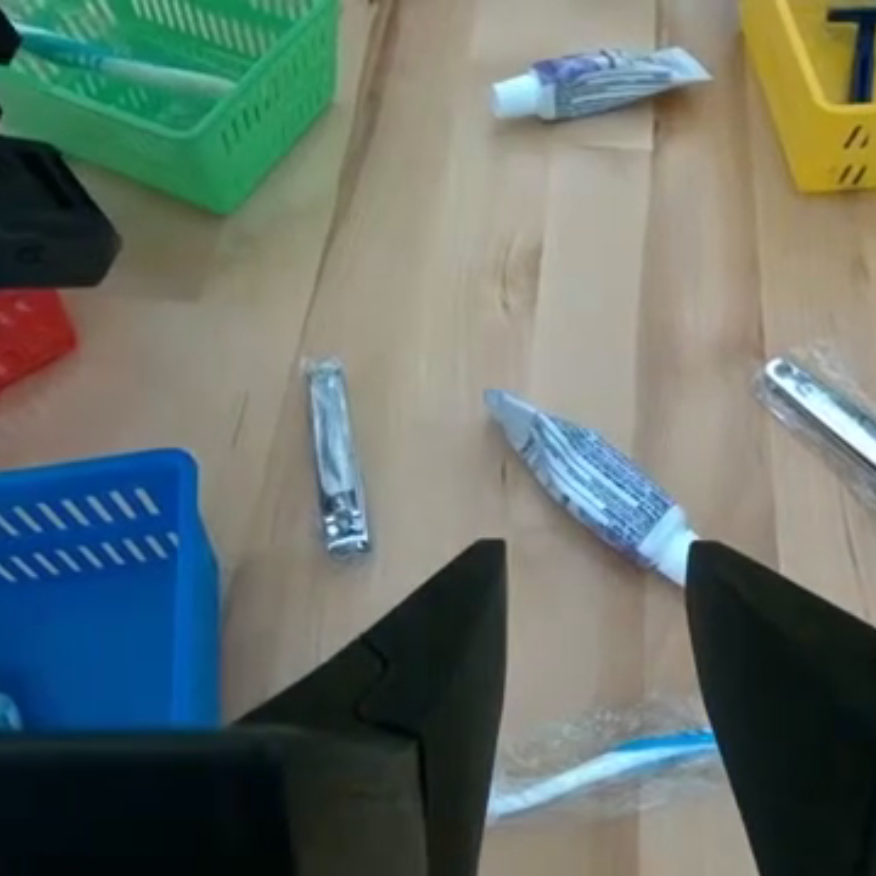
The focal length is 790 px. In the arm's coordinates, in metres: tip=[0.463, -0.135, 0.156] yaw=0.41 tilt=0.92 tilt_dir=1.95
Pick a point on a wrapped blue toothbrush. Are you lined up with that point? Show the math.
Wrapped blue toothbrush: pixel (594, 755)
Spot straight below the gripper: (550, 775)
Gap right in the picture ≈ 0.014 m
Gap up in the picture ≈ 0.006 m
Picture right, in the arm's axes = (cos(yaw), sin(yaw)) = (cos(0.41), sin(0.41)) = (0.917, 0.399)
Picture up, in the arm's axes = (-sin(yaw), cos(yaw)) = (-0.399, 0.917)
Move = gap right × picture right + gap up × picture up = 0.014 × (0.917, 0.399) + 0.006 × (-0.399, 0.917) = (0.010, 0.011) m
New position = tip + move = (0.463, -0.135) + (0.010, 0.011) = (0.473, -0.124) m
Length of the move = √(0.010² + 0.011²) = 0.015 m
Lined up (within 0.02 m)? 0.015 < 0.02, so yes
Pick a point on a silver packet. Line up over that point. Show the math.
Silver packet: pixel (857, 439)
Spot straight below the gripper: (550, 775)
Gap right in the picture ≈ 0.113 m
Gap up in the picture ≈ 0.111 m
Picture right, in the arm's axes = (cos(yaw), sin(yaw)) = (cos(0.41), sin(0.41)) = (0.917, 0.399)
Picture up, in the arm's axes = (-sin(yaw), cos(yaw)) = (-0.399, 0.917)
Move = gap right × picture right + gap up × picture up = 0.113 × (0.917, 0.399) + 0.111 × (-0.399, 0.917) = (0.059, 0.147) m
New position = tip + move = (0.463, -0.135) + (0.059, 0.147) = (0.522, 0.012) m
Length of the move = √(0.059² + 0.147²) = 0.158 m
Lined up to begin with (within 0.02 m)? 0.158 ≥ 0.02, so no
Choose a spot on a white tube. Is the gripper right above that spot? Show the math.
White tube: pixel (582, 475)
Spot straight below the gripper: (550, 775)
Gap right in the picture ≈ 0.011 m
Gap up in the picture ≈ 0.091 m
Picture right, in the arm's axes = (cos(yaw), sin(yaw)) = (cos(0.41), sin(0.41)) = (0.917, 0.399)
Picture up, in the arm's axes = (-sin(yaw), cos(yaw)) = (-0.399, 0.917)
Move = gap right × picture right + gap up × picture up = 0.011 × (0.917, 0.399) + 0.091 × (-0.399, 0.917) = (-0.026, 0.088) m
New position = tip + move = (0.463, -0.135) + (-0.026, 0.088) = (0.437, -0.047) m
Length of the move = √((-0.026)² + 0.088²) = 0.092 m
Lined up (within 0.02 m)? 0.092 ≥ 0.02, so no
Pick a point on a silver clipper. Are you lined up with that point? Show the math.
Silver clipper: pixel (329, 456)
Spot straight below the gripper: (550, 775)
Gap right in the picture ≈ -0.076 m
Gap up in the picture ≈ 0.103 m
Picture right, in the arm's axes = (cos(yaw), sin(yaw)) = (cos(0.41), sin(0.41)) = (0.917, 0.399)
Picture up, in the arm's axes = (-sin(yaw), cos(yaw)) = (-0.399, 0.917)
Move = gap right × picture right + gap up × picture up = -0.076 × (0.917, 0.399) + 0.103 × (-0.399, 0.917) = (-0.111, 0.064) m
New position = tip + move = (0.463, -0.135) + (-0.111, 0.064) = (0.352, -0.071) m
Length of the move = √((-0.111)² + 0.064²) = 0.128 m
Lined up (within 0.02 m)? 0.128 ≥ 0.02, so no
